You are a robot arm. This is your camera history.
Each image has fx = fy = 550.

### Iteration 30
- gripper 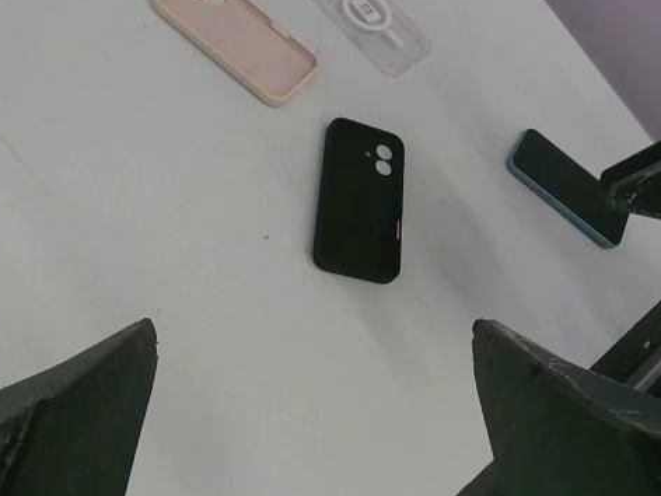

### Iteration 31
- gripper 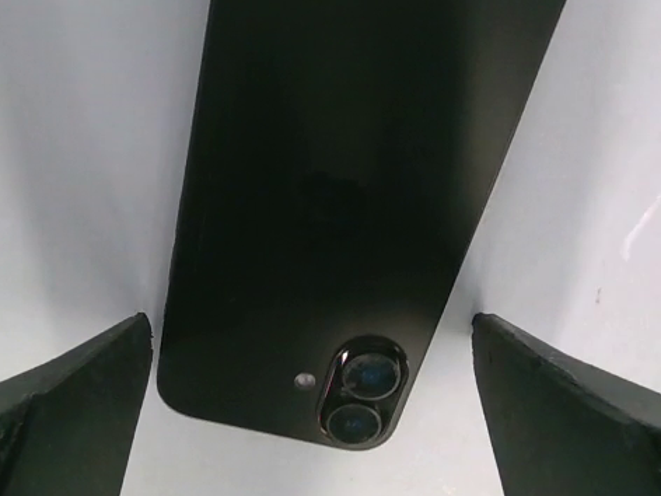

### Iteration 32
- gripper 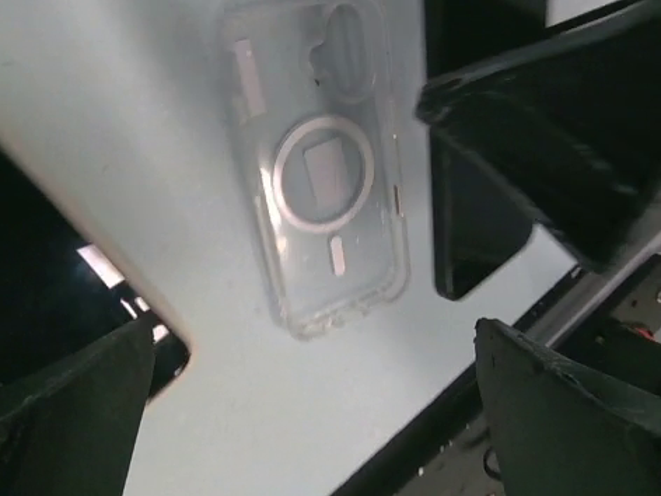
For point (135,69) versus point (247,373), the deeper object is point (247,373).
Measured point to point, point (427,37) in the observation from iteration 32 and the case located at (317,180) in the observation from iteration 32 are 96 millimetres apart.
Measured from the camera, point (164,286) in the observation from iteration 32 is 230 millimetres away.
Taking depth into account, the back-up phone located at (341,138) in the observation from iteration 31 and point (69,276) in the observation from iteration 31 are 83 millimetres apart.
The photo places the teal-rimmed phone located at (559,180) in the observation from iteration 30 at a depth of 582 millimetres.
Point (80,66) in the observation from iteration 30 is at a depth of 435 millimetres.
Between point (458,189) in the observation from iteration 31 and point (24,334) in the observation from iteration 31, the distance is 128 millimetres.
